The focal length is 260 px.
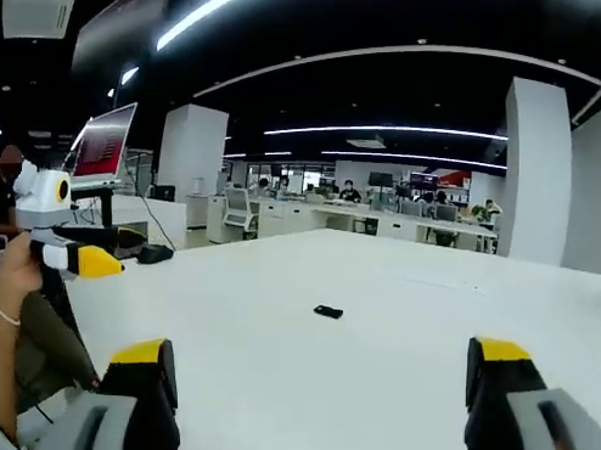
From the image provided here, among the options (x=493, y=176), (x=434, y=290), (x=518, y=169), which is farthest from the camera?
(x=493, y=176)

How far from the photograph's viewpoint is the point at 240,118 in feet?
18.042

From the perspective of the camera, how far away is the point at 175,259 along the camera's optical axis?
0.583 metres

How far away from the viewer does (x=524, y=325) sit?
29.3 centimetres

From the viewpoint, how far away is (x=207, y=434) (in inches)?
5.60

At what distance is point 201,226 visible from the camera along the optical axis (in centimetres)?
453.8

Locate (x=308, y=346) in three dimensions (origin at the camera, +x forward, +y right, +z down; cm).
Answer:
(28.4, 0.7, 14.5)

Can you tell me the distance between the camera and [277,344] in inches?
11.13

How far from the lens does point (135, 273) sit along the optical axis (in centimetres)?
45.1

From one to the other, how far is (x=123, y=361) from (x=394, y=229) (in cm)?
271.6

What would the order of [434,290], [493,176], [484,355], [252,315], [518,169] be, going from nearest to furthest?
[484,355] → [252,315] → [434,290] → [518,169] → [493,176]

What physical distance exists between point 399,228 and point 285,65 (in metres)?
2.696

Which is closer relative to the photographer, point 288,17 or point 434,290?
point 434,290

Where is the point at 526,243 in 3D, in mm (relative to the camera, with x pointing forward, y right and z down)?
(1925, 2372, 178)

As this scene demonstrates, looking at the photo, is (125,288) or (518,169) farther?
(518,169)

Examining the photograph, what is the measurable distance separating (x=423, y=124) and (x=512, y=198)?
8.147 ft

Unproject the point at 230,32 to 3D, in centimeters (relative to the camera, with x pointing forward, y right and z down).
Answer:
(241.0, -91.6, -236.5)

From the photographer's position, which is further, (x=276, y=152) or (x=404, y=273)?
(x=276, y=152)

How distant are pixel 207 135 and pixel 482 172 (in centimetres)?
571.3

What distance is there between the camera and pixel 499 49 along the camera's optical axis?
5.158 feet

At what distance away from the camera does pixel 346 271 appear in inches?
23.43

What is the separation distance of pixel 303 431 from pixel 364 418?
0.055 metres

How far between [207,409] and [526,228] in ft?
9.891
